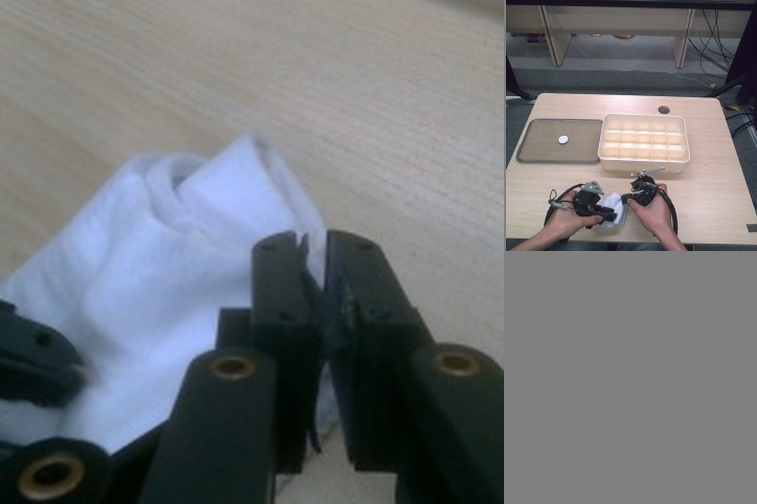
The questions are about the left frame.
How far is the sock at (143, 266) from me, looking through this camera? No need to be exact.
10 centimetres

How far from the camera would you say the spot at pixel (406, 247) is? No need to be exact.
13 centimetres

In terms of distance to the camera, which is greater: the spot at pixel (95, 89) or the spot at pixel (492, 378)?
the spot at pixel (95, 89)

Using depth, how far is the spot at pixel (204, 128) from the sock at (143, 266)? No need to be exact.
8 centimetres

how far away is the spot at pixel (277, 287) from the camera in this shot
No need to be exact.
8 centimetres

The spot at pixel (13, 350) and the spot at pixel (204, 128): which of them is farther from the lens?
the spot at pixel (204, 128)

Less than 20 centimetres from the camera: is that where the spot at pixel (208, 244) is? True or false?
true

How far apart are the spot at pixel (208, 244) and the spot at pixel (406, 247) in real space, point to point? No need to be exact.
6 centimetres

